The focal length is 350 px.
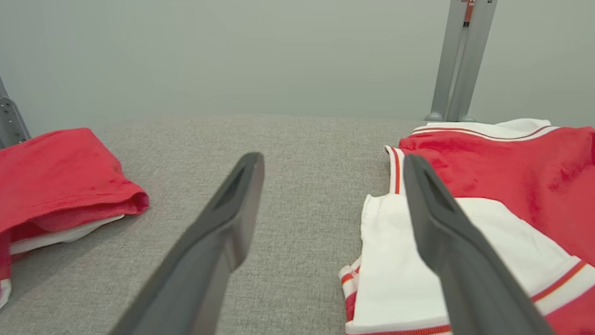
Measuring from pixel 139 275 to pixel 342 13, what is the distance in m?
0.565

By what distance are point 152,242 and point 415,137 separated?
0.254 meters

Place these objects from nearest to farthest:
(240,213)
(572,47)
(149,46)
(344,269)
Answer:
(240,213), (344,269), (572,47), (149,46)

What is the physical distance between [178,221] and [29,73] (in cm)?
77.0

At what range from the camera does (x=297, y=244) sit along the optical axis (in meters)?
0.254

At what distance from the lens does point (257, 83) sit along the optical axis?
2.410 ft

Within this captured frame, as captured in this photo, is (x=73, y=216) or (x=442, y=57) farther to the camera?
(x=442, y=57)

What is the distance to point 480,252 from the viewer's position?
0.232ft

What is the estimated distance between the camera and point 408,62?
0.665m

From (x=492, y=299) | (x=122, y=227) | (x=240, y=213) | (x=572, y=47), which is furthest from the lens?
(x=572, y=47)

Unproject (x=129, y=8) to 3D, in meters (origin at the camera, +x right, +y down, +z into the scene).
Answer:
(-0.330, -0.313, 0.683)

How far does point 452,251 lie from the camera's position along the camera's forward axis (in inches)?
2.92

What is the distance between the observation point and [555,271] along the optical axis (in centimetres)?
19.3

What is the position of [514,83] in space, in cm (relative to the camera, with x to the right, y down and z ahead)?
(43.3, -16.8, 65.0)

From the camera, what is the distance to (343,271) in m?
0.229

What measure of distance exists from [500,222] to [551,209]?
0.200 feet

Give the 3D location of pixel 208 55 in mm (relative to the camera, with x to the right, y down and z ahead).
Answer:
(-182, -231, 716)

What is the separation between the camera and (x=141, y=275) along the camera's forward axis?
24.2 centimetres

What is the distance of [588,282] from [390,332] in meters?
0.124

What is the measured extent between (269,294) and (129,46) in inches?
27.15

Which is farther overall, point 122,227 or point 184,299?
point 122,227

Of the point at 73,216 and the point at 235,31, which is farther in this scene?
the point at 235,31

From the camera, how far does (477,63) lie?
643mm
